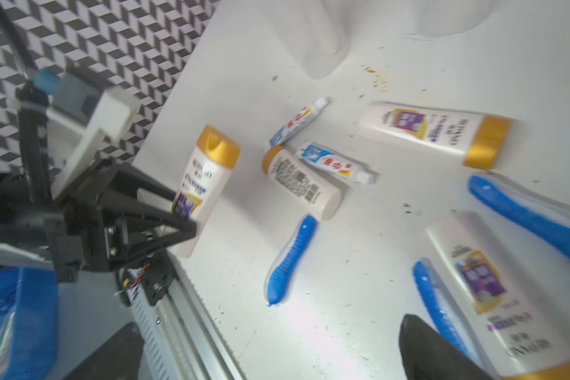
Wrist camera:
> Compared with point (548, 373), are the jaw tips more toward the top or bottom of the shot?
top
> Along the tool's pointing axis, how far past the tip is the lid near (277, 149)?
around 0.262 metres
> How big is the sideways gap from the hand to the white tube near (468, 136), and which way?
right: 0.174 metres
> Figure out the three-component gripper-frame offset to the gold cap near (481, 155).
right: 0.179 metres, up: 0.020 metres and forward: 0.131 metres
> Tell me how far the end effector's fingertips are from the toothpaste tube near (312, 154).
around 0.244 metres
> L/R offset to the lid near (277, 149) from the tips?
right: 0.028 metres
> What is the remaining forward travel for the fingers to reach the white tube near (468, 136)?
around 0.144 metres
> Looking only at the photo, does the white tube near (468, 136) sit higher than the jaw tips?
yes
